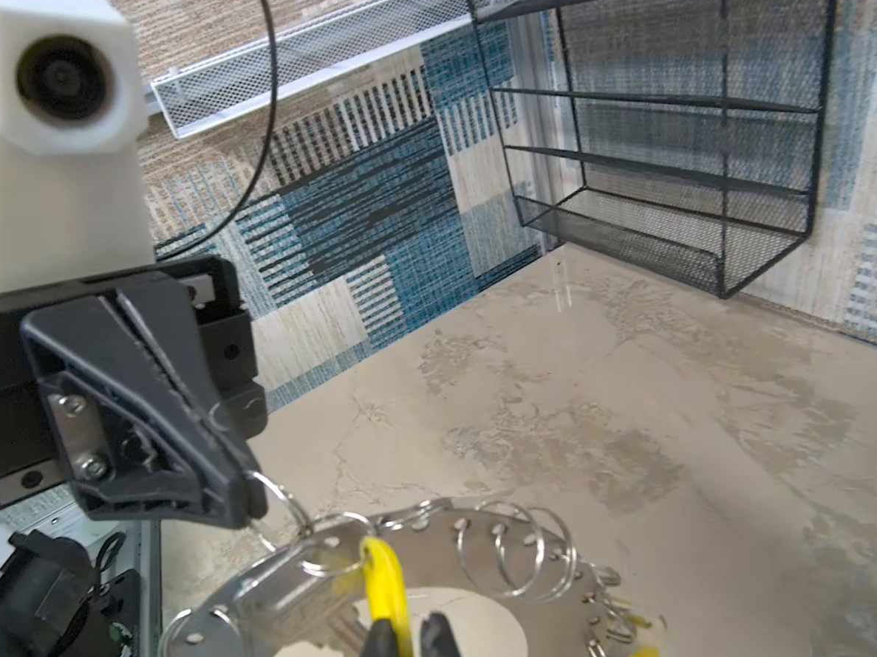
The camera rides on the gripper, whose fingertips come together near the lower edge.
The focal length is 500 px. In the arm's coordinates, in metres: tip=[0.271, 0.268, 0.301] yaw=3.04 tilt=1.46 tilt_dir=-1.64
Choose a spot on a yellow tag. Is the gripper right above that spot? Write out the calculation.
Yellow tag: pixel (384, 584)
Going straight down, the gripper lands: below the image
Offset right in the image: about -0.001 m
Offset up in the image: about 0.007 m
Image right, in the arm's axes = (cos(yaw), sin(yaw)) = (cos(3.04), sin(3.04)) = (-0.995, 0.101)
Image up, in the arm's axes = (-sin(yaw), cos(yaw)) = (-0.101, -0.995)
Move = offset right * image right + offset up * image up = -0.001 * (-0.995, 0.101) + 0.007 * (-0.101, -0.995) = (0.000, -0.007) m
New position = tip + move = (0.271, 0.268) + (0.000, -0.007) = (0.271, 0.261) m
Distance to move = sqrt(0.000^2 + (-0.007)^2) = 0.007 m
Lined up (within 0.02 m)? 0.007 < 0.02, so yes
